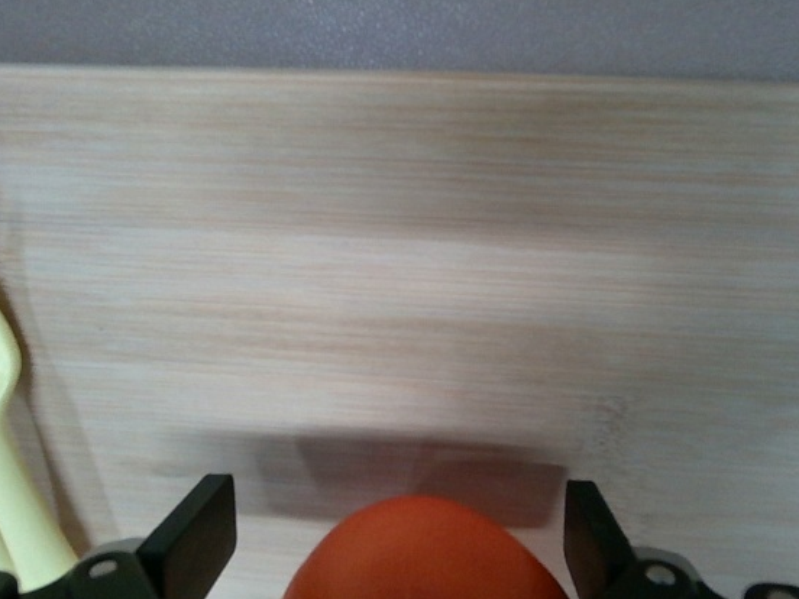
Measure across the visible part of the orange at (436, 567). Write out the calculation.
Physical span ≈ 5.8 cm
Edges: (300, 567), (544, 567)
Span in the image = 544 - 300 = 244 px
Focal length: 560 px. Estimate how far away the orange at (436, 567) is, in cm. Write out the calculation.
Depth = focal length · physical span / span in the image = 560 · 5.8 / 244 = 13.3 cm
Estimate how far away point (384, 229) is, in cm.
12.9
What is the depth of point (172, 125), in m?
0.125
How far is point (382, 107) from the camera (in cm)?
12.0
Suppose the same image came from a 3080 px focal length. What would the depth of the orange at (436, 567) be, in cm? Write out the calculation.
Depth = focal length · physical span / span in the image = 3080 · 5.8 / 244 = 73.2 cm
